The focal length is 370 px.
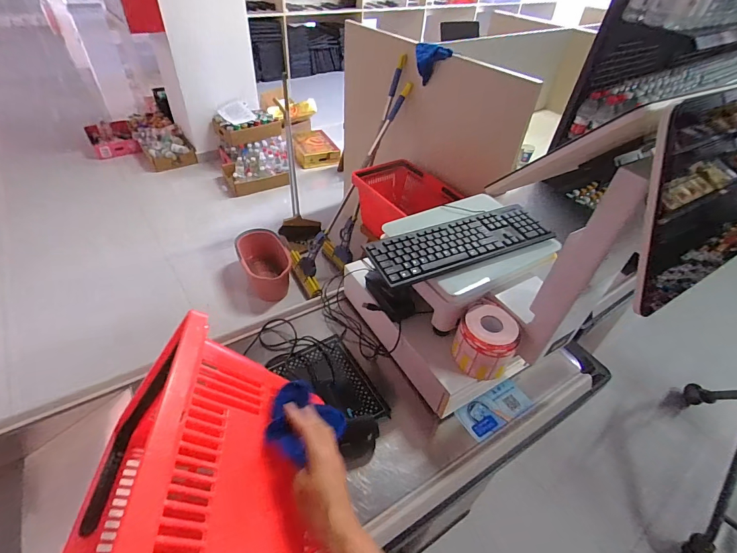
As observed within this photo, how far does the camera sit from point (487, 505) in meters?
1.38

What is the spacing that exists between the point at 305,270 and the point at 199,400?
1.55 meters

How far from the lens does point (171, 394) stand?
0.40 meters

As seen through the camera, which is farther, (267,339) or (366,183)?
(366,183)

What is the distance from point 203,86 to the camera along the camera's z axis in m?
2.40

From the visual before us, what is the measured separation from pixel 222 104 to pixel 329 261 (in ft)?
4.38

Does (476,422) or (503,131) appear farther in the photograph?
(503,131)

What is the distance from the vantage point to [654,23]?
2.868 feet

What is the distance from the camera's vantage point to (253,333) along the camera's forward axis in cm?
88.5

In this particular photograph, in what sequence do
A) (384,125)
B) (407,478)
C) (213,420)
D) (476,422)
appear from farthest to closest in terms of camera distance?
(384,125) → (476,422) → (407,478) → (213,420)

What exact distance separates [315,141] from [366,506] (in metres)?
2.42

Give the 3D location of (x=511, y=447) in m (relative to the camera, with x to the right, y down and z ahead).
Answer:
(0.245, 0.295, 0.643)

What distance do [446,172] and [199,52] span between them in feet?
5.85

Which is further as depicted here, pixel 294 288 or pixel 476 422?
pixel 294 288

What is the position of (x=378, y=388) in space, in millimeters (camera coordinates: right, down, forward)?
(23, 246, 825)

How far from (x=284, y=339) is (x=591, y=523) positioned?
3.962ft

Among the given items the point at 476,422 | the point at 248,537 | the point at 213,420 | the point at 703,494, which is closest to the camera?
the point at 248,537

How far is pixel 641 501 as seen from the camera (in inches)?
47.63

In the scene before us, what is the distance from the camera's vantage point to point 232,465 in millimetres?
415

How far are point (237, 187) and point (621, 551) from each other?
257.1 centimetres

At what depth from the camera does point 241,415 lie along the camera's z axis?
46.5 cm

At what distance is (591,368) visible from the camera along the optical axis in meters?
0.87

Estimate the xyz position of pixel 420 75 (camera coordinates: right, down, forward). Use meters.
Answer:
(0.199, -0.768, 1.430)
